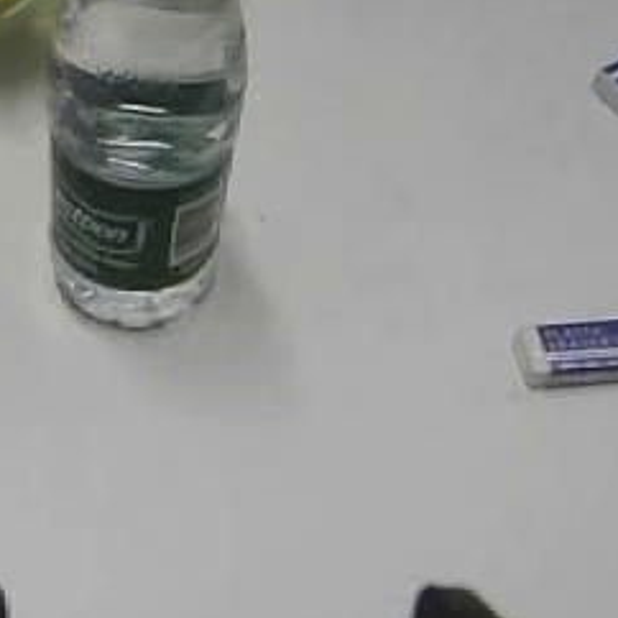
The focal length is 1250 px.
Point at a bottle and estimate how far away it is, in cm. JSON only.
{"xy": [146, 80], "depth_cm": 34.1}
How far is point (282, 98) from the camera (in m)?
0.502
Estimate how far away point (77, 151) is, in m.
0.365
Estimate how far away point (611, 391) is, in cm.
43.3
